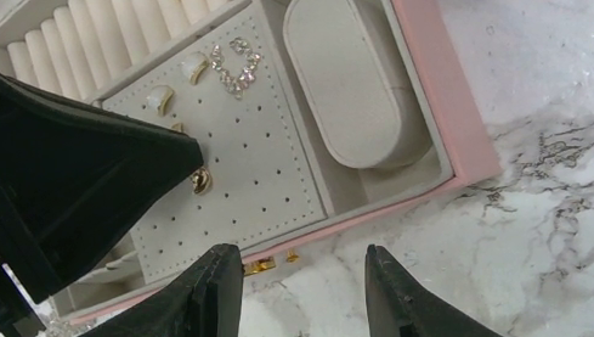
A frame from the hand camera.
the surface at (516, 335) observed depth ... 25 cm
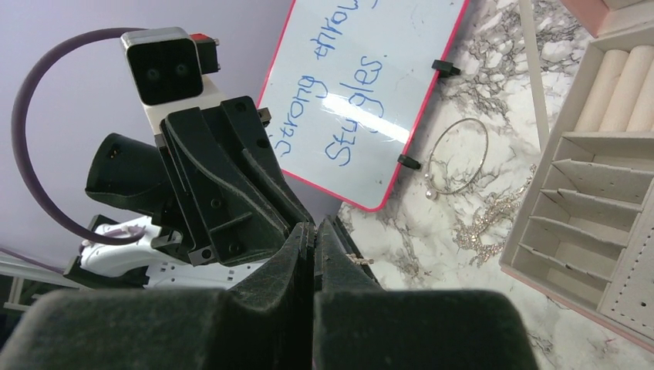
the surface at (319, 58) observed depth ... 58 cm
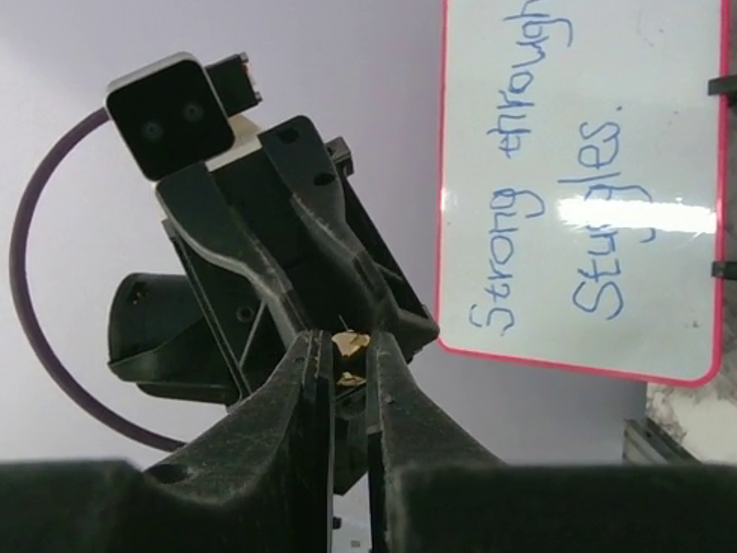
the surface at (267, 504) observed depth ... 6 cm
